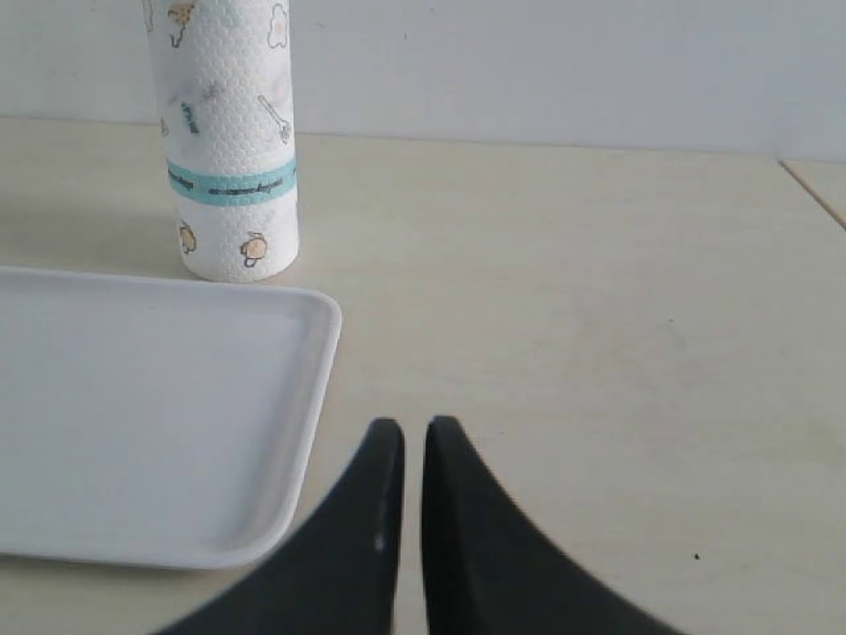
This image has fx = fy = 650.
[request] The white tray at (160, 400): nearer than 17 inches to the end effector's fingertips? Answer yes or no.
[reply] yes
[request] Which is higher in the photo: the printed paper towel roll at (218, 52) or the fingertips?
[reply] the printed paper towel roll at (218, 52)
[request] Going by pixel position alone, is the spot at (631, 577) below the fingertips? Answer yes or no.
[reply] yes
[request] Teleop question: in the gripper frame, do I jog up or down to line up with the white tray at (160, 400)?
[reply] down
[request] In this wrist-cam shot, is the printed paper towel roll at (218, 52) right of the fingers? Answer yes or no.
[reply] no
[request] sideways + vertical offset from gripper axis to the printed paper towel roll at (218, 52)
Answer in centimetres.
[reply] 10.8 centimetres to the left and 6.8 centimetres up
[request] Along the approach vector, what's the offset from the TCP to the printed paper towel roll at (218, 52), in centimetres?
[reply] roughly 28.6 centimetres
